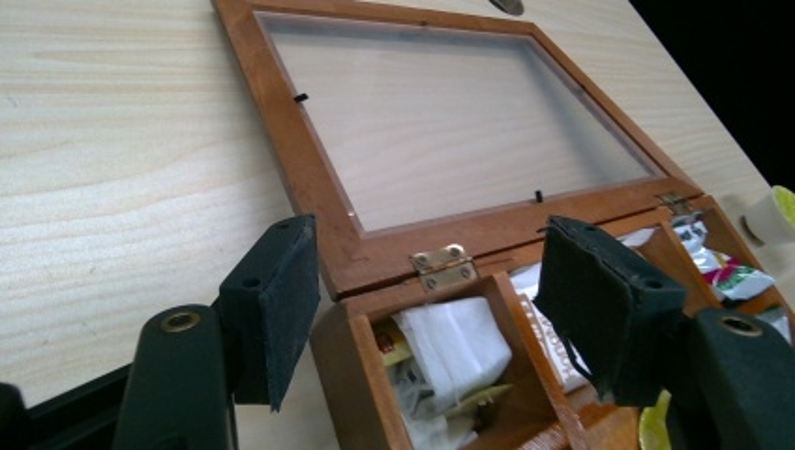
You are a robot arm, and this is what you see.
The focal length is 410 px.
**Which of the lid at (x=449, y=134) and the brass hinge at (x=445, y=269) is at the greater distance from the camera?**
The lid

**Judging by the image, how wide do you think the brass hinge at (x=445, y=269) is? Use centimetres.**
1.4cm

